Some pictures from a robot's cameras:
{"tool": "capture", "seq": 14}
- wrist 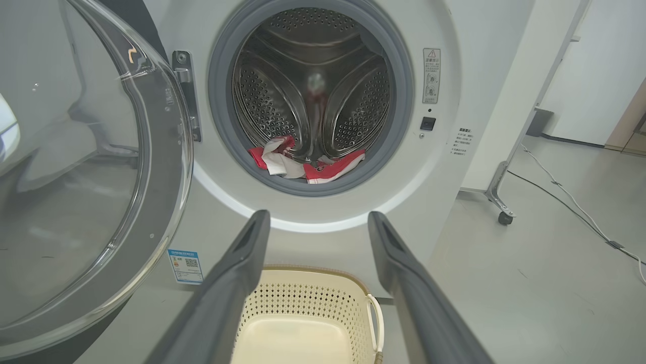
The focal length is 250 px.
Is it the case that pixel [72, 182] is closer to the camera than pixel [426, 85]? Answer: Yes.
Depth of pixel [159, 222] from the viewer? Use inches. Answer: About 11.2 in.
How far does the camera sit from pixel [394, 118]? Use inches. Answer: About 15.0 in.
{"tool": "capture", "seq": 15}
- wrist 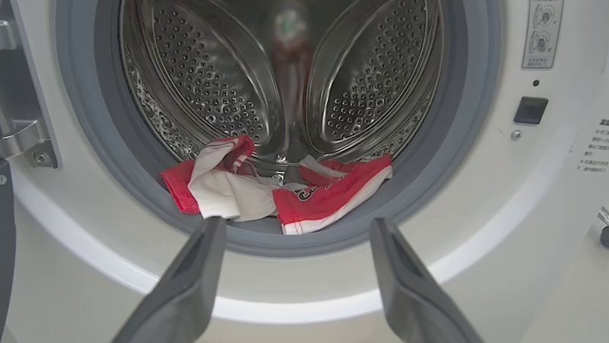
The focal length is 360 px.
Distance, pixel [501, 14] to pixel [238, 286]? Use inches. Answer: About 12.2 in.
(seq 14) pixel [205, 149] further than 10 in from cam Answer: Yes.
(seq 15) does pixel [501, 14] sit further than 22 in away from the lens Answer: No.
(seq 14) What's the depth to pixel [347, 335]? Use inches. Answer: About 20.5 in.
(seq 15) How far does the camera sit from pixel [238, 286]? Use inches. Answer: About 13.8 in.
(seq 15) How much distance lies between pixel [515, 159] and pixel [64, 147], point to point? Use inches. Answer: About 13.9 in.
